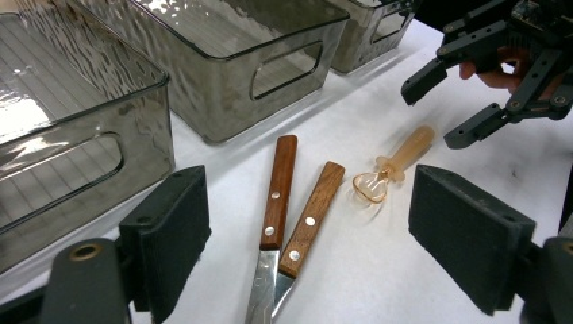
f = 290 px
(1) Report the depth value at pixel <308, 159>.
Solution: 24.1 cm
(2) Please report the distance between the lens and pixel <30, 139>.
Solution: 11.3 cm
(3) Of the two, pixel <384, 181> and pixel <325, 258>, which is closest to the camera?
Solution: pixel <325, 258>
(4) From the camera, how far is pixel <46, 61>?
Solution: 25.1 cm
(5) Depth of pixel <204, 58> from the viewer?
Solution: 17.2 cm
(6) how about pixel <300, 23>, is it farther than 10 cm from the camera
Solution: yes
